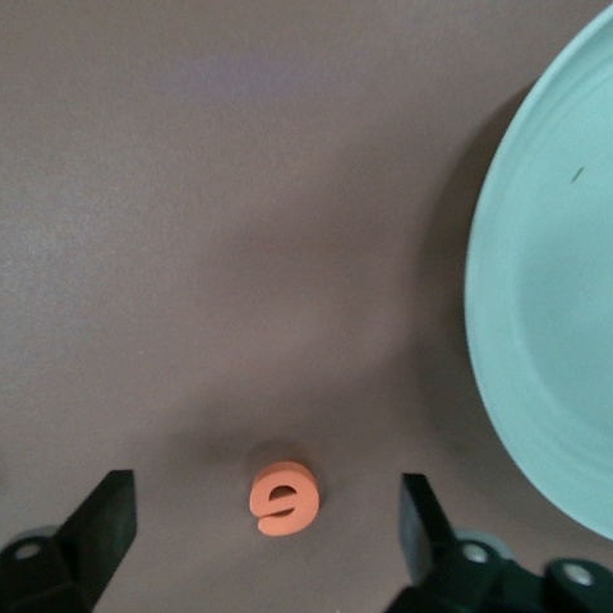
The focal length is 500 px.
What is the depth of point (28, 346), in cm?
17.2
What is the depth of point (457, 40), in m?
0.164
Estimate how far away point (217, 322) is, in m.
0.175
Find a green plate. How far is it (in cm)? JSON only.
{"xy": [582, 319], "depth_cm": 17.6}
